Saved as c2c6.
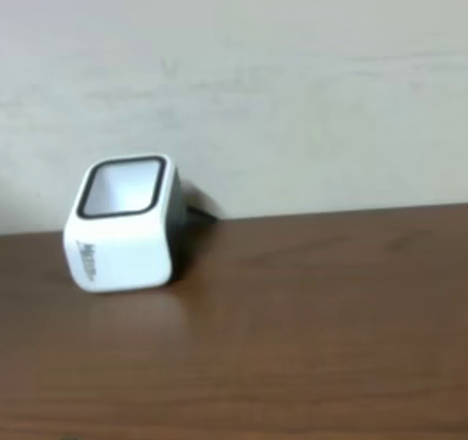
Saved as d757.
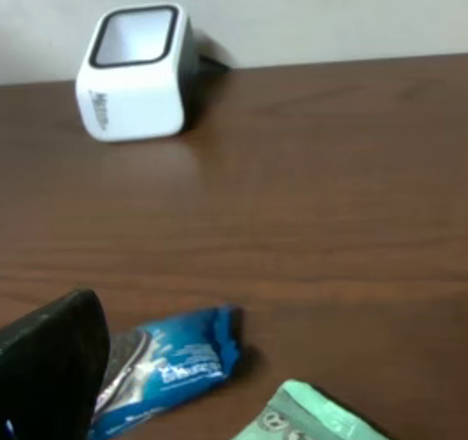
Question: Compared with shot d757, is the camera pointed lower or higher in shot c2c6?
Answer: higher

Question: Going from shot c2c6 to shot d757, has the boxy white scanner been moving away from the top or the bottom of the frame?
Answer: the bottom

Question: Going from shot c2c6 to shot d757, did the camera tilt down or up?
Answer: down

